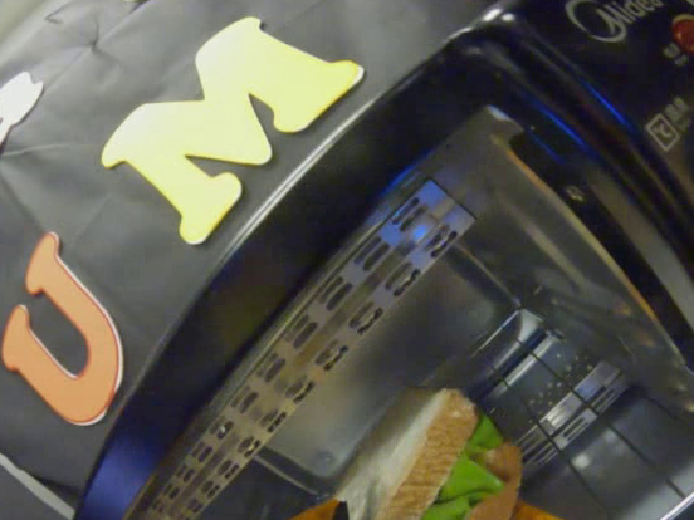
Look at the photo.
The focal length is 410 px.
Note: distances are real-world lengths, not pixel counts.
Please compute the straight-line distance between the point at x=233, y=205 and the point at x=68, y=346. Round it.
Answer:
39 centimeters
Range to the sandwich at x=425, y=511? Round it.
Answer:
9 centimeters
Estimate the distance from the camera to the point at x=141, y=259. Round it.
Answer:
55 centimeters
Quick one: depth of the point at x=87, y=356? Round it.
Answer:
55 centimeters
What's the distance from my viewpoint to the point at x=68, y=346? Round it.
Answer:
55 centimeters
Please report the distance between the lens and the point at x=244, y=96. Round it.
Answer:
57 centimeters
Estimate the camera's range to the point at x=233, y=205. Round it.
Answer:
55 centimeters
